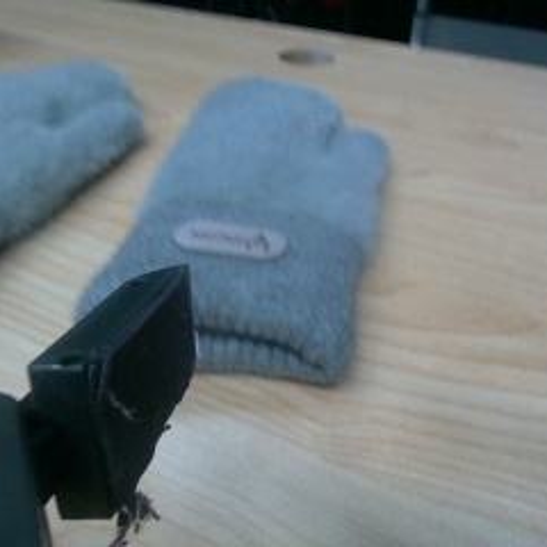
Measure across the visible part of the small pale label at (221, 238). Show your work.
True size ≈ 3.6 cm
Edges: (174, 232), (284, 247)
Apparent size = √((284 − 174)² + (247 − 232)²) = 111 px
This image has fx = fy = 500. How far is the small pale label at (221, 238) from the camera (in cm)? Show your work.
Depth = focal length × true size ÷ apparent size = 500 × 3.6 ÷ 111 = 16.2 cm
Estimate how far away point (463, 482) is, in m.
0.14
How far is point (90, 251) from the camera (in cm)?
20.3
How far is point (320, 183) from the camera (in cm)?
21.1
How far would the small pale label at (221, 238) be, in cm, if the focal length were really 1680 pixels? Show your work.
Depth = focal length × true size ÷ apparent size = 1680 × 3.6 ÷ 111 = 54.5 cm
